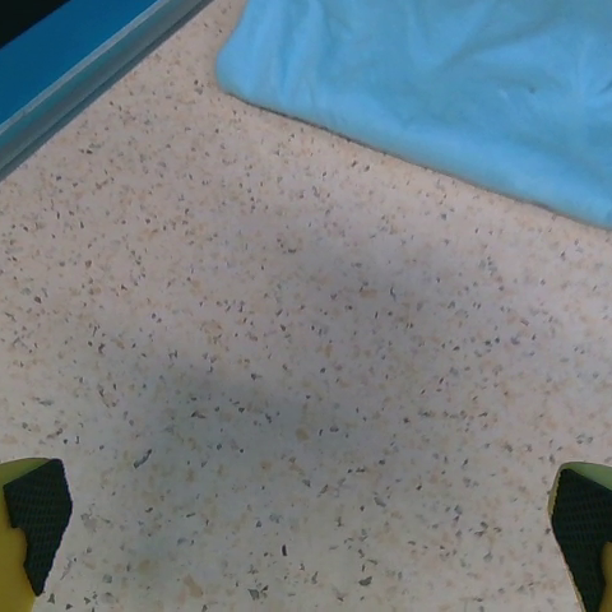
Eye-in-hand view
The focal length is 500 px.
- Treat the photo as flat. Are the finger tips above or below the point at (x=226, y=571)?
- In the photo, the finger tips are above the point at (x=226, y=571).
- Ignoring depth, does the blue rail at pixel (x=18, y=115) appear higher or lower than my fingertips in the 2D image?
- The blue rail at pixel (x=18, y=115) is higher in the 2D image.
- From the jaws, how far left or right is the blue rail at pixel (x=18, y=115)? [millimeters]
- About 149 millimeters left.
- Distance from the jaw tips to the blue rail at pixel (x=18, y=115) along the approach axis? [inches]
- Close to 7.9 inches.
